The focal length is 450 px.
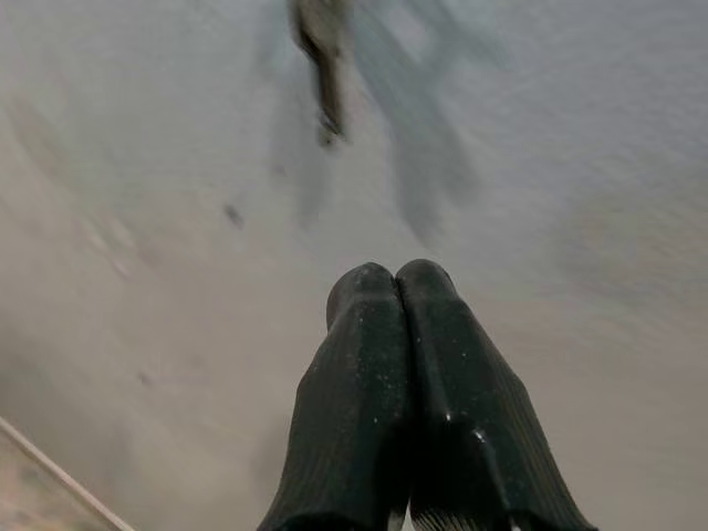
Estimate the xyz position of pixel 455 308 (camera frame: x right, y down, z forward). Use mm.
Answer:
(18, 9, 76)

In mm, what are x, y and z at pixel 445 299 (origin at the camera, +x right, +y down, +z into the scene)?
(17, 8, 79)

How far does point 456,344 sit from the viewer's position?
0.218ft

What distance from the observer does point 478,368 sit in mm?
63

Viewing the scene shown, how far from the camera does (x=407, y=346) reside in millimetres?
69

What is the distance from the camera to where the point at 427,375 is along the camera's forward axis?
0.208 feet

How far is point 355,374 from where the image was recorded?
0.06 meters

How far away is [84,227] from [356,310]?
0.27 m

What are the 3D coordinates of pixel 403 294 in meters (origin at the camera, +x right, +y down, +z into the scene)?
(0.011, 0.008, 0.088)

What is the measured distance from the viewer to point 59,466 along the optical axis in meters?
1.04

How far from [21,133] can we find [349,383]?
30.3 cm

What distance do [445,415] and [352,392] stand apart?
0.01m

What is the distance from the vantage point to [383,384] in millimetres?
60

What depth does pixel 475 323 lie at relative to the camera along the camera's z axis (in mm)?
74

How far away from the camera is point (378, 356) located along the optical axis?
0.06m
